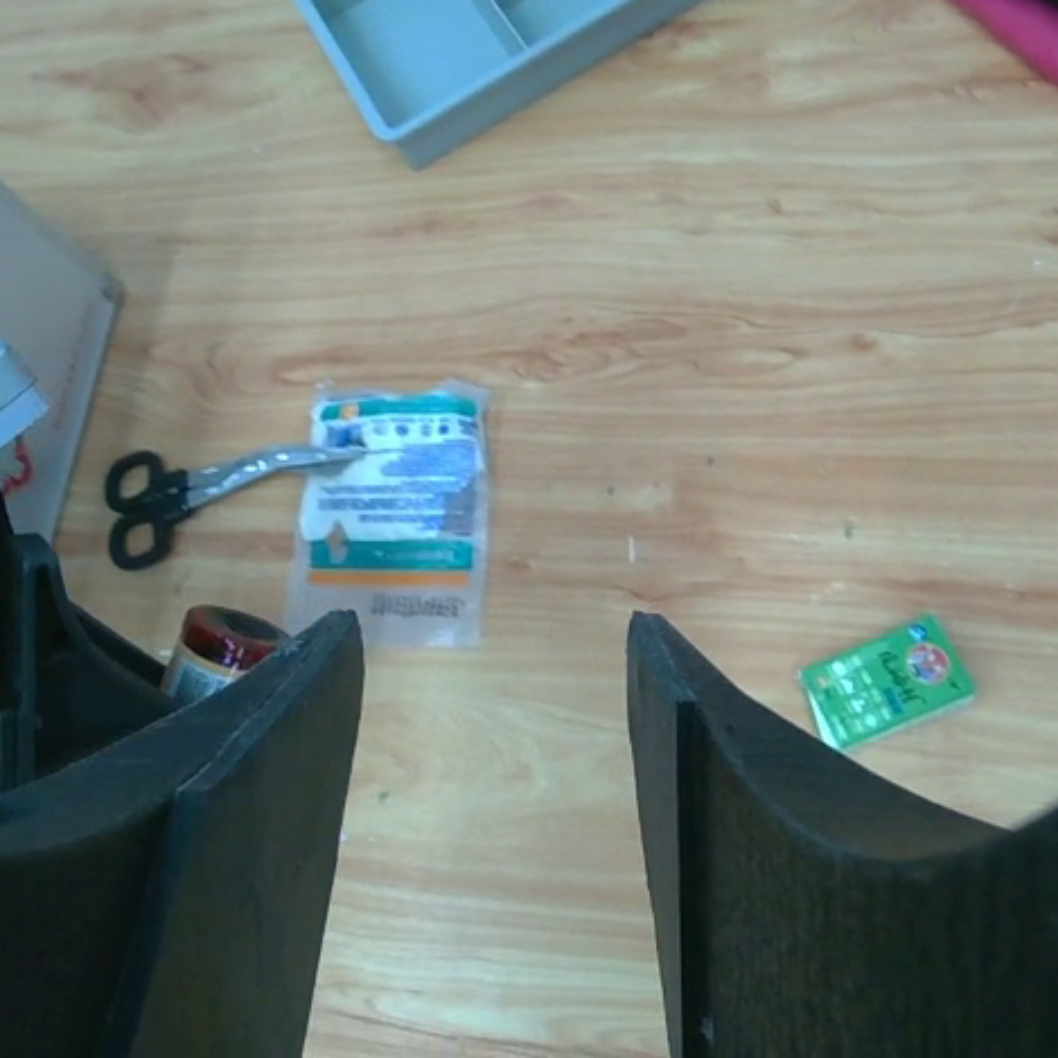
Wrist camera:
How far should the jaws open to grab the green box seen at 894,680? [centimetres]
Approximately 3.3 cm
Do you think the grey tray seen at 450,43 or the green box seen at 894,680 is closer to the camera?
The green box
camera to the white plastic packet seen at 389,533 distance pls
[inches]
Approximately 17.8 in
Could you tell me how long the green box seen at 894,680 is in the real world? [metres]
Approximately 0.059 m
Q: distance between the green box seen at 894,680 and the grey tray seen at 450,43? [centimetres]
Approximately 41.2 cm
